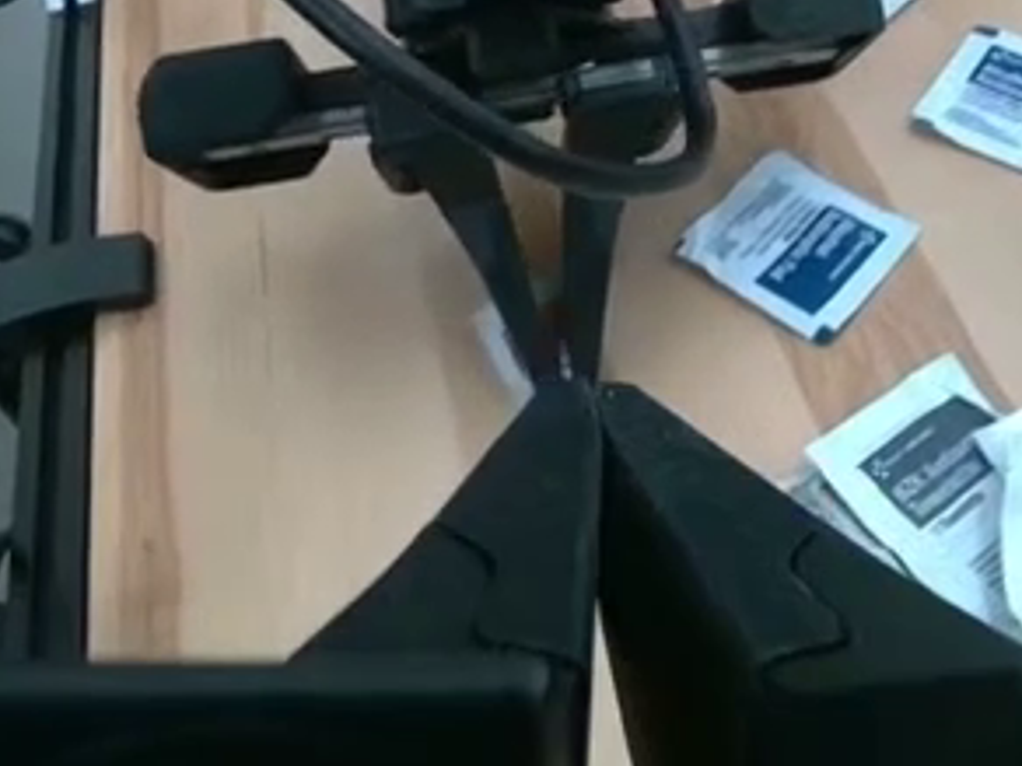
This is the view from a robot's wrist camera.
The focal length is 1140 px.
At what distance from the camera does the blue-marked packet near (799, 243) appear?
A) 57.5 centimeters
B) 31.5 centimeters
B
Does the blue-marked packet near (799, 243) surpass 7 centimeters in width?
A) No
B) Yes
A
